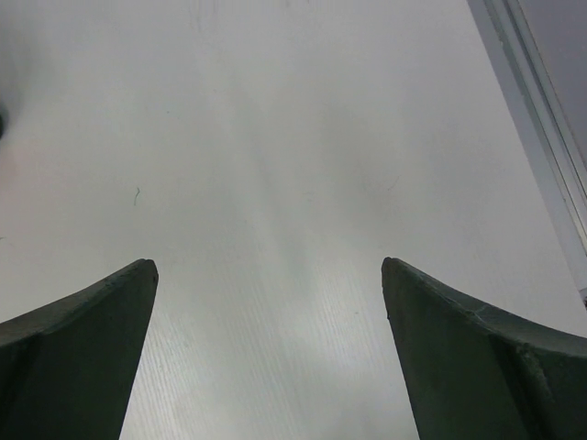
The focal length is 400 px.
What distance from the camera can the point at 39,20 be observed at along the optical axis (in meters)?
0.37

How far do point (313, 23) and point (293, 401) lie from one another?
1.172 ft

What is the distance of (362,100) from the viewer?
384 millimetres

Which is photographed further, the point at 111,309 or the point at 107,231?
the point at 107,231

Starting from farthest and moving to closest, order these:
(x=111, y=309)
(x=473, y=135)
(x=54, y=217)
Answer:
1. (x=473, y=135)
2. (x=54, y=217)
3. (x=111, y=309)

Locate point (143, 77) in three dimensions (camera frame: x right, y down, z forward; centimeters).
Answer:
(-14.5, -13.8, 37.4)

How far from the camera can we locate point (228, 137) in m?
0.37

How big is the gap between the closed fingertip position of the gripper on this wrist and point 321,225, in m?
0.23

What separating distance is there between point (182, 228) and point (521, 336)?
0.32m

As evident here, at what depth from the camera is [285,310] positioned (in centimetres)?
36.3

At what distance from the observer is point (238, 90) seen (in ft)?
1.24

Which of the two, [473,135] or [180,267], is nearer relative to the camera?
[180,267]

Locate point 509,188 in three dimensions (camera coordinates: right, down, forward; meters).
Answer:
(0.203, -0.030, 0.384)

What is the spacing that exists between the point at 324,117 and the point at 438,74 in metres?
0.12

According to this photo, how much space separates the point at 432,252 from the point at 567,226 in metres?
0.14

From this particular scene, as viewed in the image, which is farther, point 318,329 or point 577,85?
point 577,85

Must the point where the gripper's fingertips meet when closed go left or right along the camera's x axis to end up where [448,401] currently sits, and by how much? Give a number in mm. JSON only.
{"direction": "right", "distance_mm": 48}

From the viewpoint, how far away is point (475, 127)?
15.25 inches

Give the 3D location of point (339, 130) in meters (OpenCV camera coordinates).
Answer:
(0.043, -0.085, 0.380)

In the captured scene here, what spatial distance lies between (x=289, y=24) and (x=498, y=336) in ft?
1.24

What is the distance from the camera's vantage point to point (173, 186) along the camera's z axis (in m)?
0.37

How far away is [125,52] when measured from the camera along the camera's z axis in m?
0.38

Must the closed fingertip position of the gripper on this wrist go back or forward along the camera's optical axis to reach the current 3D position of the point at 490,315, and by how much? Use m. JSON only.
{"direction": "back", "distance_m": 0.056}

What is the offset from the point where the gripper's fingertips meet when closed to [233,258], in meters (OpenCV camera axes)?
(-0.045, 0.018, 0.215)

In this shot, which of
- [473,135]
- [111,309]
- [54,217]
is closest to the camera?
[111,309]

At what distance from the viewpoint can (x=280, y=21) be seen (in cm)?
38.6

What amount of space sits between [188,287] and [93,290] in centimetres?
26.1
